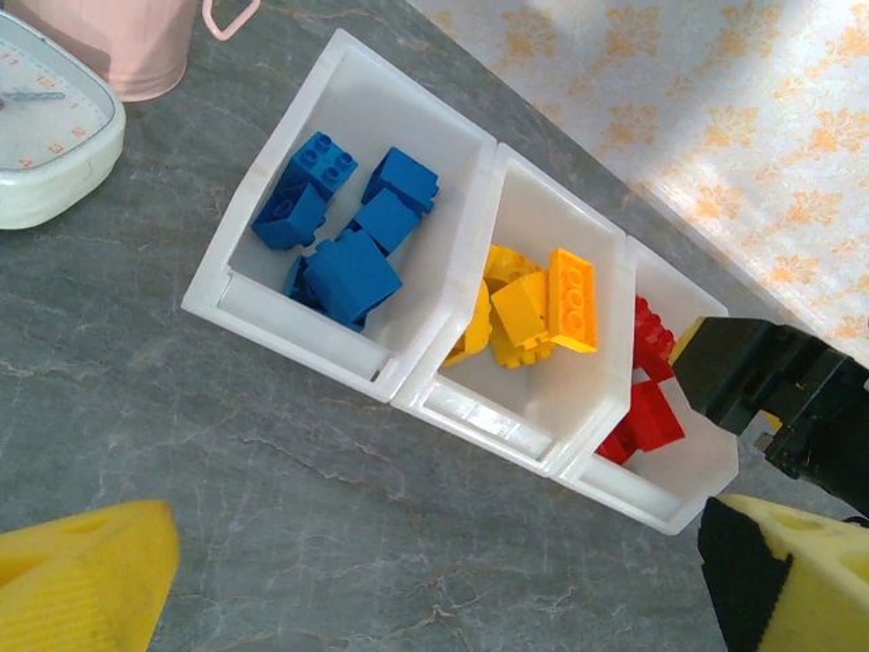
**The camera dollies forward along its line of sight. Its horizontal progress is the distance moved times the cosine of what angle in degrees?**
51°

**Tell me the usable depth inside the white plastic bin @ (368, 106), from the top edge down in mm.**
76 mm

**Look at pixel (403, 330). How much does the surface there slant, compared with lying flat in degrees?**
89°

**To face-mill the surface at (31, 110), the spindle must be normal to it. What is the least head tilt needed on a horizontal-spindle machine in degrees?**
82°

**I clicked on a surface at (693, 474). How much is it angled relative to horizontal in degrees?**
89°

